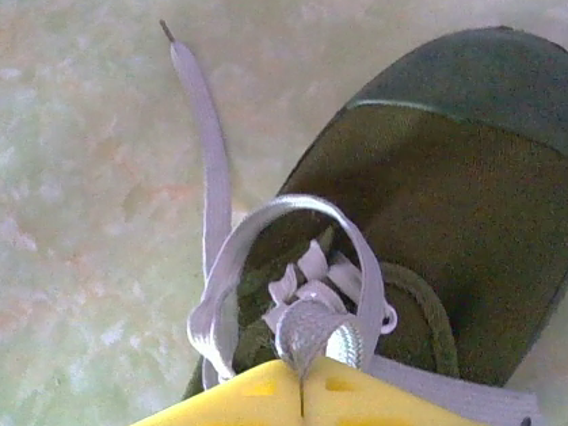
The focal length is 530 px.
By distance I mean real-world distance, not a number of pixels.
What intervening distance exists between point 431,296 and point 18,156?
268mm

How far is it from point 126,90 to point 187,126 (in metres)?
0.052

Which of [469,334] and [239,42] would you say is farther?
[239,42]

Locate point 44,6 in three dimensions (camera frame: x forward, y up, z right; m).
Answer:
(0.344, 0.138, -0.160)

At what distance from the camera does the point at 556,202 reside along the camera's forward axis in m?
0.153

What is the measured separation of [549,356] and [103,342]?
195mm

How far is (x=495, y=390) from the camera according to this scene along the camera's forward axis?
15.0 centimetres

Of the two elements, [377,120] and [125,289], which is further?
[125,289]

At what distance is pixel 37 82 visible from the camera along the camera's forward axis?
32.8 centimetres

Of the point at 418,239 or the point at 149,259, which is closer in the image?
the point at 418,239

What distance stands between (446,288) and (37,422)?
0.715 feet

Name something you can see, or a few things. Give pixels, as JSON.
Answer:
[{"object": "white laces", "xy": [315, 261]}]

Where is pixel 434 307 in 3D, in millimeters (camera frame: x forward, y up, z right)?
(153, -27, 43)

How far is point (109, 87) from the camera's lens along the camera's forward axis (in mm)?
299

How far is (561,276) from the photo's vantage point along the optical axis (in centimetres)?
15.3

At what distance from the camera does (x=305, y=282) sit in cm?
15.6

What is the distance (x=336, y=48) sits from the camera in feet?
0.792

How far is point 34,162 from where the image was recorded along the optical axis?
0.311 metres
